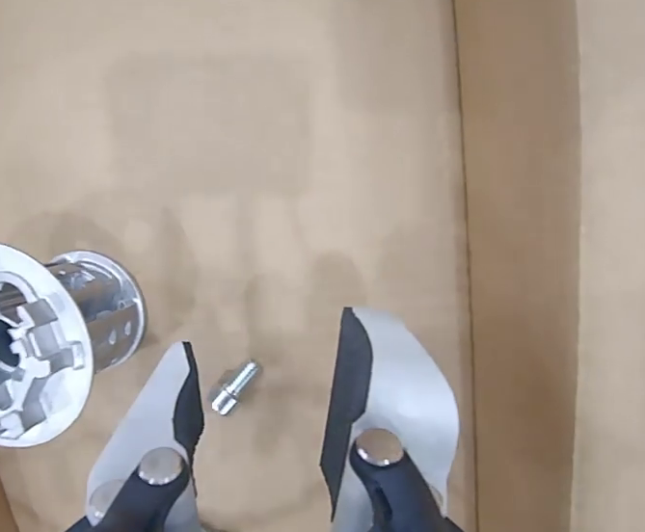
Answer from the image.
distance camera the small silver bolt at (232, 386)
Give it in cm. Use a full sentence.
From the viewpoint of this photo, the small silver bolt at (232, 386) is 16.4 cm away.
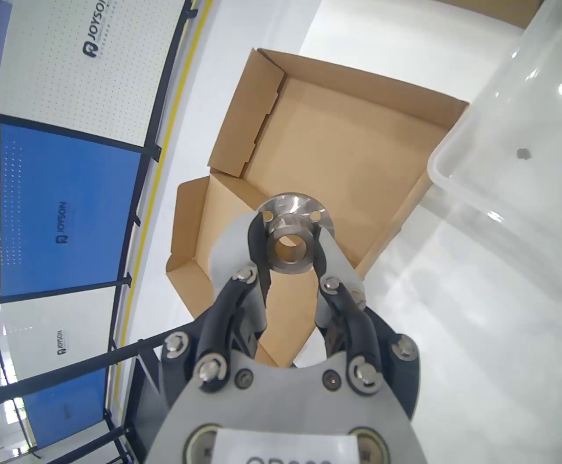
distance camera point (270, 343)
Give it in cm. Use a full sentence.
From the viewpoint of this photo, point (270, 343) is 32.4 cm away.
